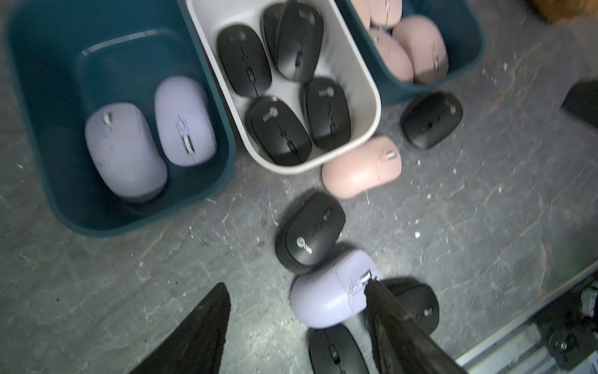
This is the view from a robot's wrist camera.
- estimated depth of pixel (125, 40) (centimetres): 26.7
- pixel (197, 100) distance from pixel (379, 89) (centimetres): 22.8
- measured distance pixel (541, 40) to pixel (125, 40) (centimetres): 68.0
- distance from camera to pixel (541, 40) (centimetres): 38.2
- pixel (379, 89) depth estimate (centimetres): 27.6
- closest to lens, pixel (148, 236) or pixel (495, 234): pixel (148, 236)
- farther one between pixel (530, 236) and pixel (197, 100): pixel (530, 236)
